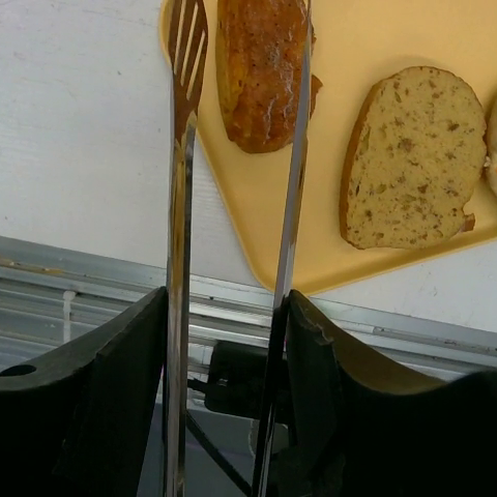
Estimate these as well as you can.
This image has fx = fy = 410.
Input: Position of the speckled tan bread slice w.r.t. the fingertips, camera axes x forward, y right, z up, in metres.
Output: 0.096, 0.112, 0.080
